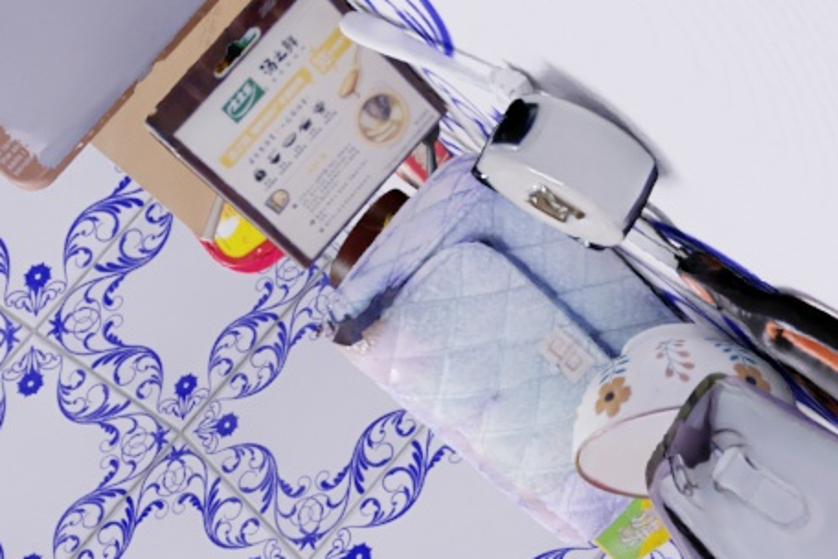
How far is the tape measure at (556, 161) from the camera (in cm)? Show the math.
Edge pixels: (497, 124), (644, 208)
True size across the view ~ 6.5 cm
Size in the image = sqrt((644 - 497)**2 + (208 - 124)**2) = 169 px
Focal length ~ 1690 px
Distance = focal length * true size / size in the image = 1690 * 6.5 / 169 = 65.0 cm
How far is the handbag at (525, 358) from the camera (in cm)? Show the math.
Edge pixels: (345, 274), (663, 540)
True size across the view ~ 21.7 cm
Size in the image = sqrt((663 - 345)**2 + (540 - 274)**2) = 415 px
Distance = focal length * true size / size in the image = 1690 * 21.7 / 415 = 88.4 cm
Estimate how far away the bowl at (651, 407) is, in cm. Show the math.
Edge pixels: (579, 475), (760, 358)
True size across the view ~ 10.6 cm
Size in the image = sqrt((760 - 579)**2 + (475 - 358)**2) = 216 px
Distance = focal length * true size / size in the image = 1690 * 10.6 / 216 = 82.9 cm
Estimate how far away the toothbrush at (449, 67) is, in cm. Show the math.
Edge pixels: (344, 16), (528, 96)
True size across the view ~ 8.9 cm
Size in the image = sqrt((528 - 344)**2 + (96 - 16)**2) = 201 px
Distance = focal length * true size / size in the image = 1690 * 8.9 / 201 = 74.8 cm
